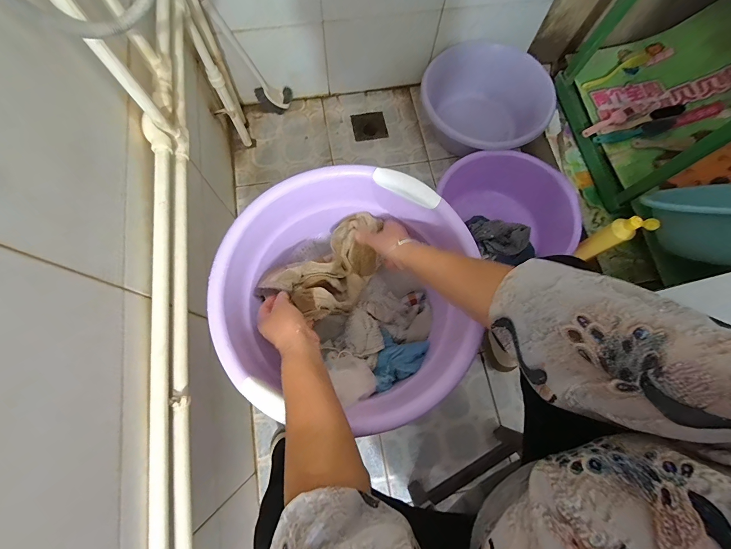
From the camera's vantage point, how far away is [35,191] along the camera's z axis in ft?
1.039

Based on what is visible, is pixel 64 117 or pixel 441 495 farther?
pixel 441 495

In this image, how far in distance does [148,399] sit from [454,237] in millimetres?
479

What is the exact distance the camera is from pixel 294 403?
36.3cm

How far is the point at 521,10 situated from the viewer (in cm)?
94.8

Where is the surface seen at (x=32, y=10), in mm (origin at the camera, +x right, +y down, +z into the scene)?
(-311, -246, 309)

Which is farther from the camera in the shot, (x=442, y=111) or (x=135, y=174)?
(x=442, y=111)

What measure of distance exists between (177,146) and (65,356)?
0.357 metres

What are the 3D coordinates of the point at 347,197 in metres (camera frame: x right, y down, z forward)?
(-0.032, -0.135, 0.585)

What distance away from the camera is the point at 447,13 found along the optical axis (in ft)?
2.968

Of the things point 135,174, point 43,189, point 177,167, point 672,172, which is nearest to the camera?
point 43,189

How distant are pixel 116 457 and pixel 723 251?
111.6cm

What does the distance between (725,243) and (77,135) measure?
1119 millimetres

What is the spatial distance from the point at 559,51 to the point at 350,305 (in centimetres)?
109.3

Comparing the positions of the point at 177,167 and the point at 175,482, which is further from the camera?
the point at 177,167

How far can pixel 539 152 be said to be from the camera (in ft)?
3.481

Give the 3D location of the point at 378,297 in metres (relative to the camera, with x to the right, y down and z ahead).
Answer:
(0.024, 0.043, 0.629)

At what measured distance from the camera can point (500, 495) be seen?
397mm

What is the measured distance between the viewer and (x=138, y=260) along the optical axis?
45.1 cm

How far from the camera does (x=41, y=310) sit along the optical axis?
0.306 metres

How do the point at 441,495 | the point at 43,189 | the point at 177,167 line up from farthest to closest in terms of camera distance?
the point at 441,495, the point at 177,167, the point at 43,189

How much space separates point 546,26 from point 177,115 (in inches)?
41.91

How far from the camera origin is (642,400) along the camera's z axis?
238mm
